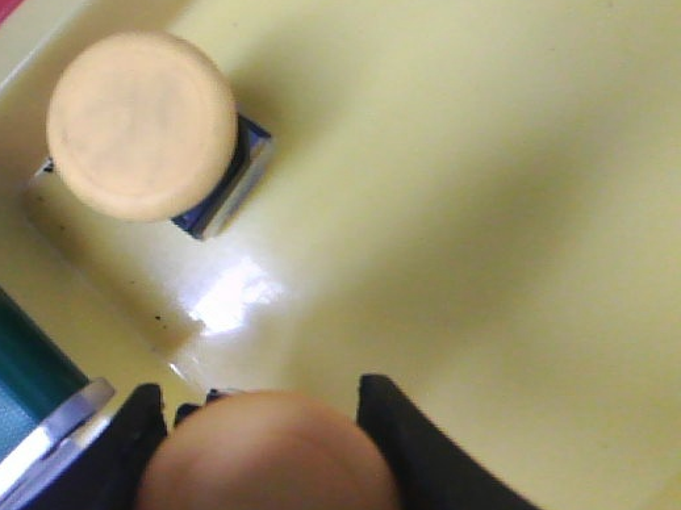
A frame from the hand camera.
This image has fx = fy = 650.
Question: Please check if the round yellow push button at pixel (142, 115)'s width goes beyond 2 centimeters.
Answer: Yes

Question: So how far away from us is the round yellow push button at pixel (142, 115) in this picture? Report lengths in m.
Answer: 0.13 meters

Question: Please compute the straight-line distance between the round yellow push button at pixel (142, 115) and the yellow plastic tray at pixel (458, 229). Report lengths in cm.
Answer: 11 centimeters

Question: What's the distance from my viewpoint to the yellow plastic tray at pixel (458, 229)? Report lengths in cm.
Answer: 20 centimeters

